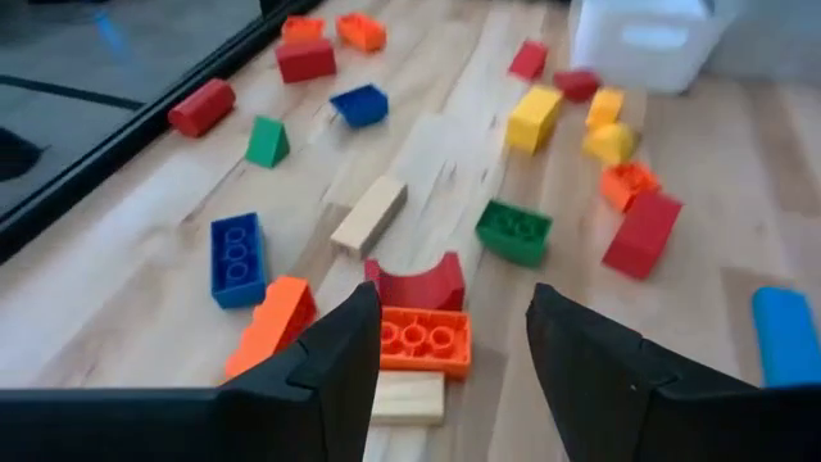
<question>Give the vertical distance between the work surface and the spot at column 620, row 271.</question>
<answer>0.0 in</answer>
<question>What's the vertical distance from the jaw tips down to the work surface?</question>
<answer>5.6 in</answer>
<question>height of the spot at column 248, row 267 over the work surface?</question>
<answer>0.7 in</answer>
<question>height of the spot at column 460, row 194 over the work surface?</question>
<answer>0.0 in</answer>
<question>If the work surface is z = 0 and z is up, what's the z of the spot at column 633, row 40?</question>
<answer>2.1 in</answer>
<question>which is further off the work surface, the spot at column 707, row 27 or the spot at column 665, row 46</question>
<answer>the spot at column 707, row 27</answer>
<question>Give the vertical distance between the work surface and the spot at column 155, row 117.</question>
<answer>0.6 in</answer>
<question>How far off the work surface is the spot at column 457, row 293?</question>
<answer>1.0 in</answer>
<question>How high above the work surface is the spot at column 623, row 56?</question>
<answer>1.4 in</answer>
